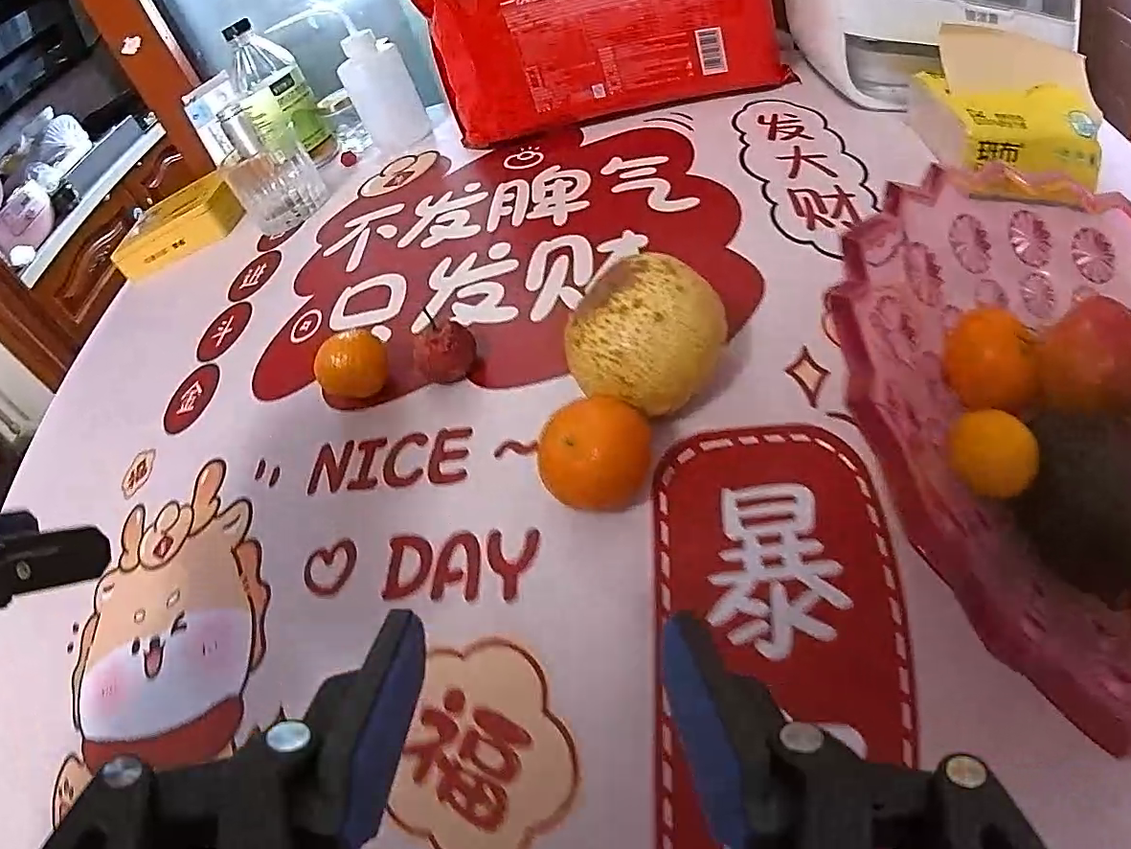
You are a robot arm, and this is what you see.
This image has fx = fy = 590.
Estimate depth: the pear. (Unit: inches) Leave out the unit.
8.5
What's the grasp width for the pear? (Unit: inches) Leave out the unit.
2.4
